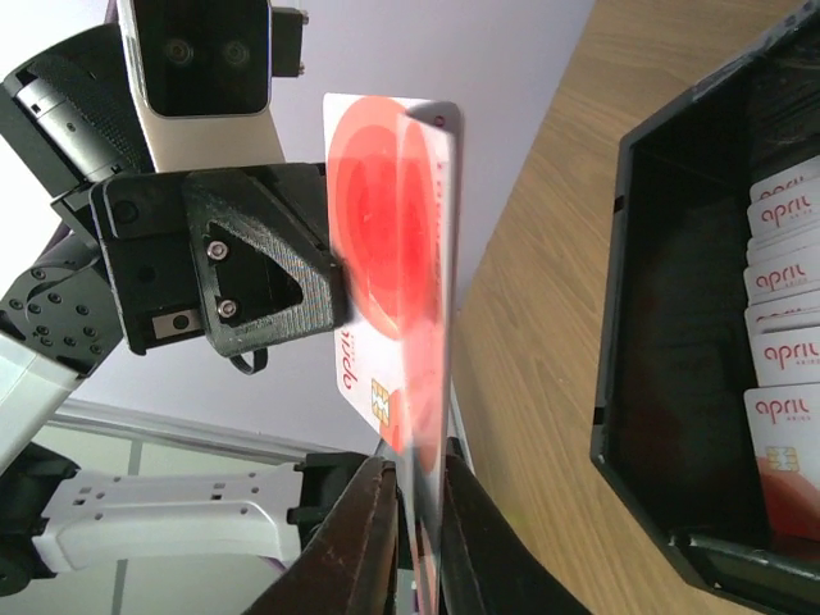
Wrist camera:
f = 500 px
If the goal is to move the gripper away from the white VIP card located at (784, 355), is the correct sideways direction left or right?
Left
is the red-marked card located at (374, 185) farther from the camera than the white VIP card located at (784, 355) or closer? one word please
Closer
in this photo, which way does the red-marked card located at (374, 185) have to slide to end up at the white VIP card located at (784, 355): right or left?
Right
To reach the red-marked card located at (374, 185), which vertical direction in the picture must the white VIP card located at (784, 355) travel?
Up
